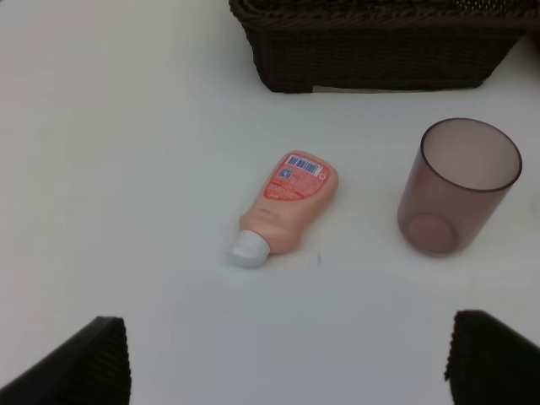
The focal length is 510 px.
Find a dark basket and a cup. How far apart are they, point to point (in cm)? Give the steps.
Dark basket: pixel (380, 43), depth ≈ 47.2 cm
Cup: pixel (456, 186), depth ≈ 34.6 cm
Difference in the image plane ≈ 13.8 cm
Depth difference = 47.2 − 34.6 = 12.6 cm
Straight-line distance = √(difference in the image plane² + depth difference²) = √(13.8² + 12.6²) = 18.7 cm
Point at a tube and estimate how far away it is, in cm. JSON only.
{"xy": [287, 205], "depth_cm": 41.4}
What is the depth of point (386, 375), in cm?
36.6
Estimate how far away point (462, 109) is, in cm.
53.2
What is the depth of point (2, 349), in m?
0.370
